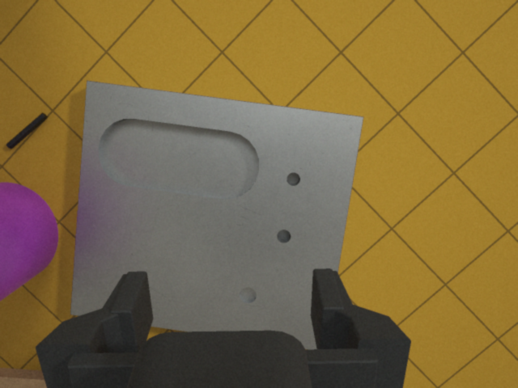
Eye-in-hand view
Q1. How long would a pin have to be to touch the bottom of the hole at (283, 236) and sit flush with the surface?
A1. ~0.012 m

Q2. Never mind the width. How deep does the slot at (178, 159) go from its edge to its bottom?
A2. ~0.008 m

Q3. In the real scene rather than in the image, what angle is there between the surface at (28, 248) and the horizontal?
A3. ~87°

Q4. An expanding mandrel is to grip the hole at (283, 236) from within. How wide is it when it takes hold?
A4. ~0.010 m

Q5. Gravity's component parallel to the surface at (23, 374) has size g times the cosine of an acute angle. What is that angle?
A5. ~1°

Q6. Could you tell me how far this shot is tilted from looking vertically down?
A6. ~9°

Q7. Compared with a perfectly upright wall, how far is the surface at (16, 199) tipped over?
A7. ~3°

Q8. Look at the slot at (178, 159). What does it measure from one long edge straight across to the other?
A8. ~0.048 m

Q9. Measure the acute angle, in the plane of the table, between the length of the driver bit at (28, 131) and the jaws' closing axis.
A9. ~38°

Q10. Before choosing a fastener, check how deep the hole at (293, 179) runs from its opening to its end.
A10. ~0.013 m

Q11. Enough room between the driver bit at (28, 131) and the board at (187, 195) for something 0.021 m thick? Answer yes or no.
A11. yes

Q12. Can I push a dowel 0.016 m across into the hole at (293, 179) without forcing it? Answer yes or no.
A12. no

